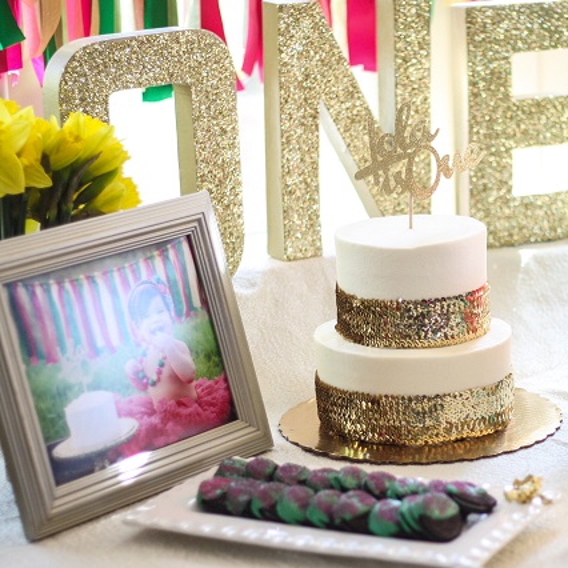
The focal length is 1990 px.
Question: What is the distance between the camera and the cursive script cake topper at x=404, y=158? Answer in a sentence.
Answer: In camera coordinates, the cursive script cake topper at x=404, y=158 has a depth of 2.09 metres.

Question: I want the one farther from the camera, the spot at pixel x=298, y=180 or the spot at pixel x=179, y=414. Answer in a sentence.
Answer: Measured from the camera, the farther of the spot at pixel x=298, y=180 and the spot at pixel x=179, y=414 is the spot at pixel x=298, y=180.

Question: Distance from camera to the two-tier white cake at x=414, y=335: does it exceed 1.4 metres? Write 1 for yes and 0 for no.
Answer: 1

